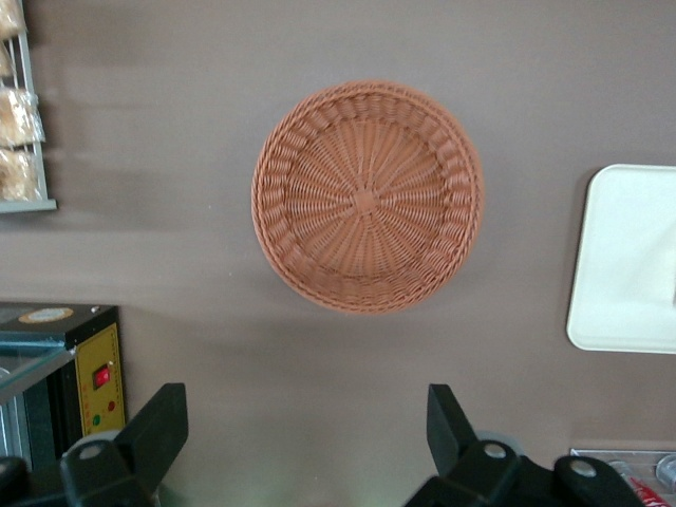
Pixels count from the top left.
Measured sideways from the fingers, the position of the basket seen at (367,196) is 50 millimetres to the right.
Along where the gripper points, the separation between its tips and the basket seen at (367,196) is 411 millimetres.
In the wrist camera image, the vertical offset of the basket seen at (367,196) from the gripper's pointing line is 70 millimetres up.
